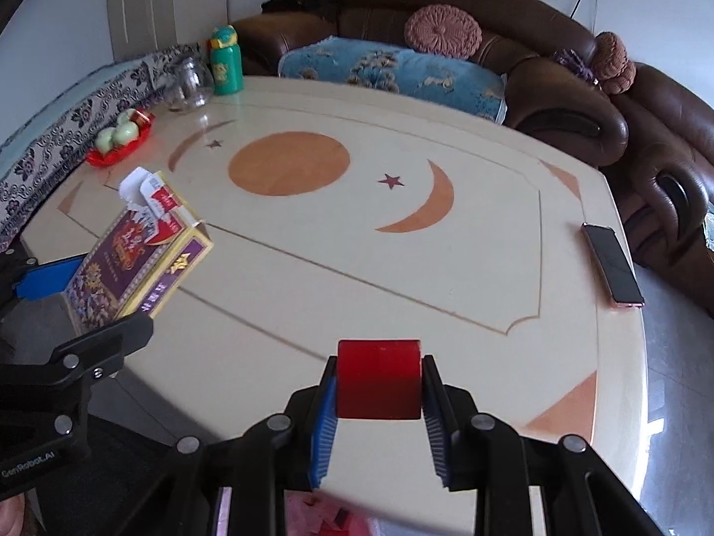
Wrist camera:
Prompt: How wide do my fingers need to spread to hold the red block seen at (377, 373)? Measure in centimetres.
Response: 3.0 cm

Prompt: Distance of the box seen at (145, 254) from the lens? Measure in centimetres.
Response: 10.3 cm

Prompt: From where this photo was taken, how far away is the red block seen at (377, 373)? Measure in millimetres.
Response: 107 mm

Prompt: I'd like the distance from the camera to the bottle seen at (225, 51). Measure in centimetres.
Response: 52.5 cm

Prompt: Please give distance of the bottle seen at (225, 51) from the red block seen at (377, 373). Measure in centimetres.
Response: 86.1 cm

